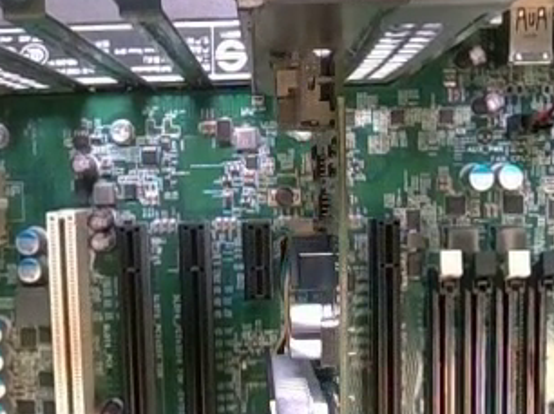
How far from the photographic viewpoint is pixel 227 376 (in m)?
0.235

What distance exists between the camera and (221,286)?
0.768 feet

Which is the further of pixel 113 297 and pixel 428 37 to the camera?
pixel 113 297

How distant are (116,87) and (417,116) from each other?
0.097m

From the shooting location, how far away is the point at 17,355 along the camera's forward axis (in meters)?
0.233

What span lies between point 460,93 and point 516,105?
1.8cm

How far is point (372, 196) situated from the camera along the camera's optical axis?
234 mm

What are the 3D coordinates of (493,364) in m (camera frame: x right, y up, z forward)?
(0.071, -0.052, 0.234)

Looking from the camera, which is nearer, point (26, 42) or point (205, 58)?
point (26, 42)

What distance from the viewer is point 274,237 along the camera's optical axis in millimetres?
233

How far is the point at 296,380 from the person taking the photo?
0.147 m

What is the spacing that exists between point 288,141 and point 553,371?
11.6 centimetres

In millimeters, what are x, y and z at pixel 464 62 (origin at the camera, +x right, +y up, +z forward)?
(58, 45, 225)

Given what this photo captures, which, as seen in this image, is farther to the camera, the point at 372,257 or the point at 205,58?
the point at 372,257

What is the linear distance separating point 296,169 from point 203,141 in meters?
0.031

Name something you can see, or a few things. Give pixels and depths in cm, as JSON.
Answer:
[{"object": "motherboard", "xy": [520, 205], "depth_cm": 23.4}, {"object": "gpu", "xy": [296, 411], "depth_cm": 13.6}]

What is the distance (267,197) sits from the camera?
233 mm

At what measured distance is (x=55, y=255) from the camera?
22.0 cm
